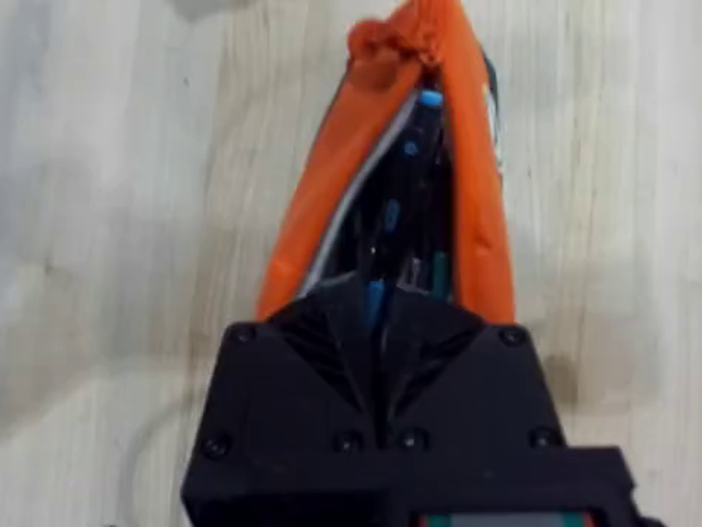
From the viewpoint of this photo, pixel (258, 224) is 0.280 metres away.
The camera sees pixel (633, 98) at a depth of 0.288 metres.
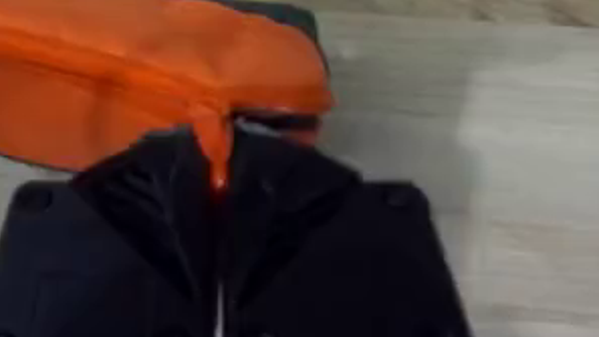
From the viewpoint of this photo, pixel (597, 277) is 0.365 metres away.
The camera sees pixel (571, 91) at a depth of 0.355 metres.
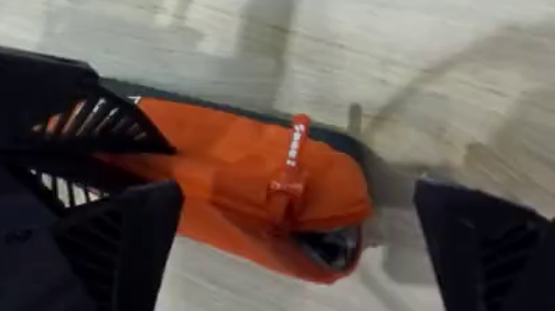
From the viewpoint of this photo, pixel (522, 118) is 0.280 metres away.
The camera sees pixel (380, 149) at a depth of 0.310 metres.
